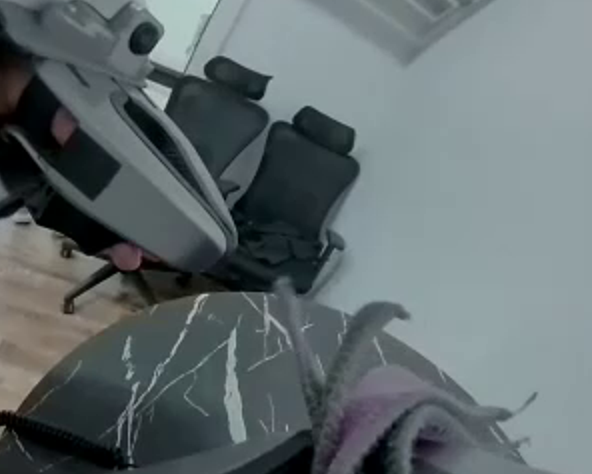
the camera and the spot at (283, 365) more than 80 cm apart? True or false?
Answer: false
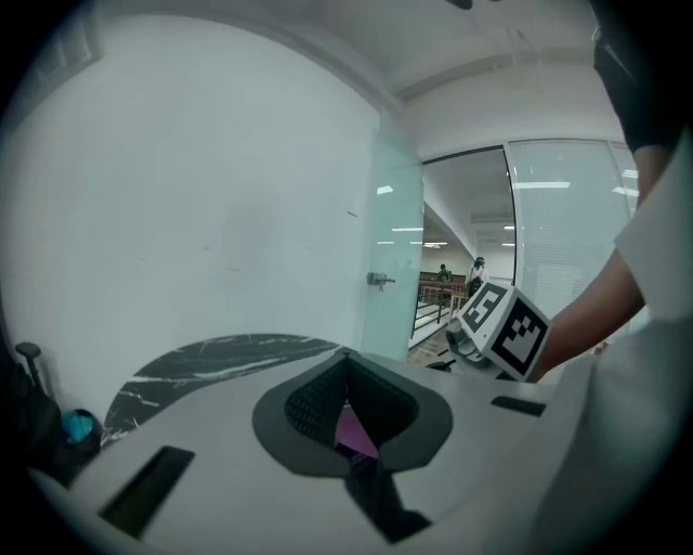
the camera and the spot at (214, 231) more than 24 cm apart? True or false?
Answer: true
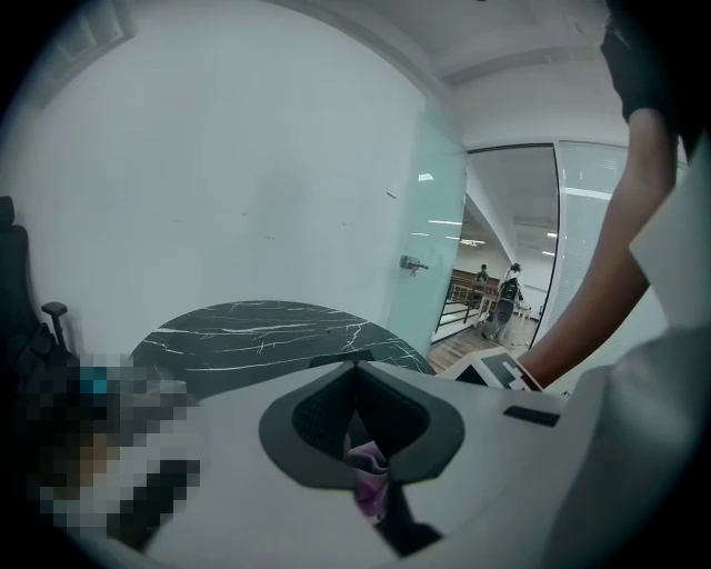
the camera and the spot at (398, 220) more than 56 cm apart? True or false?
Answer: true
